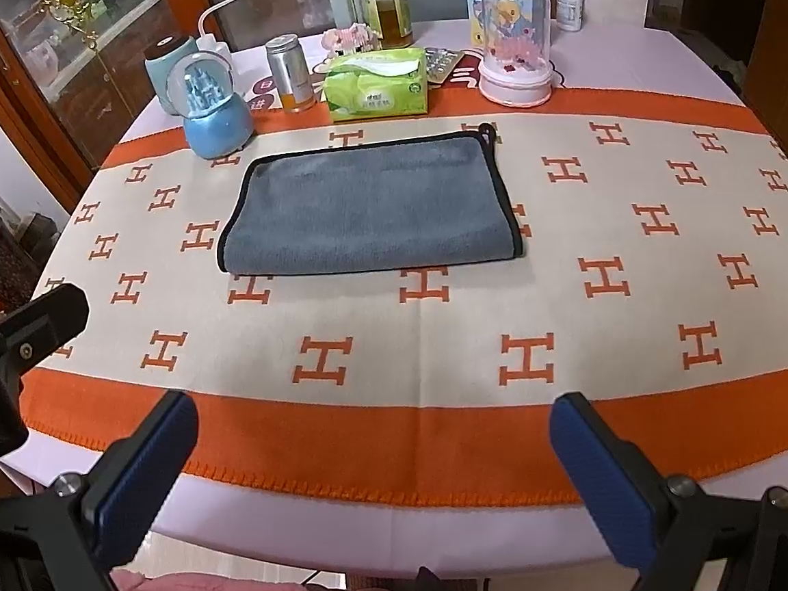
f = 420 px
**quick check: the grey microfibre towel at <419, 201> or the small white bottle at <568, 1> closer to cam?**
Looks like the grey microfibre towel.

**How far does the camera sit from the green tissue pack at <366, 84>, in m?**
That's 0.512 meters.

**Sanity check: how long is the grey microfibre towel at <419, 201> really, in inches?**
Maybe 12.0 inches.

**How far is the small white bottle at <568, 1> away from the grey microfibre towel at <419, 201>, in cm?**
I'd say 57.6 centimeters.

